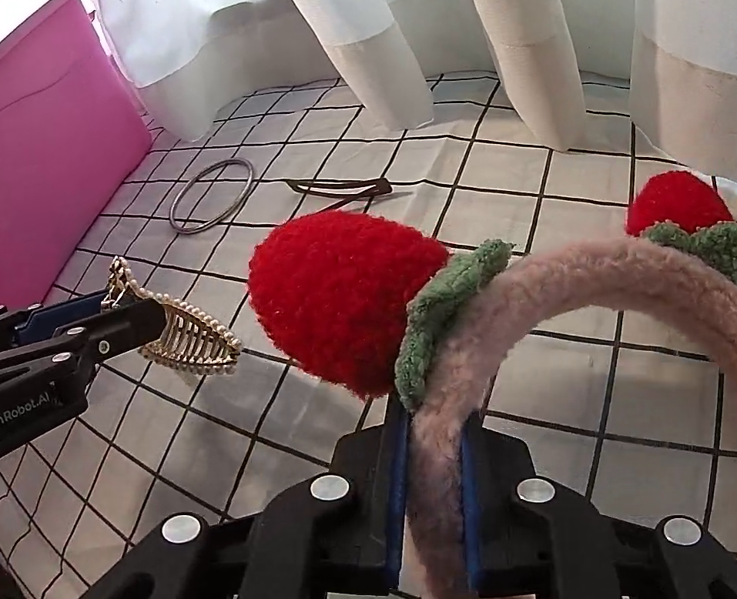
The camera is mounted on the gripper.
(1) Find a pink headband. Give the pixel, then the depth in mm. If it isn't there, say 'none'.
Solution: (719, 318), 114 millimeters
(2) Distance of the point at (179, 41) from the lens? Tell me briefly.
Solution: Its depth is about 335 millimeters.
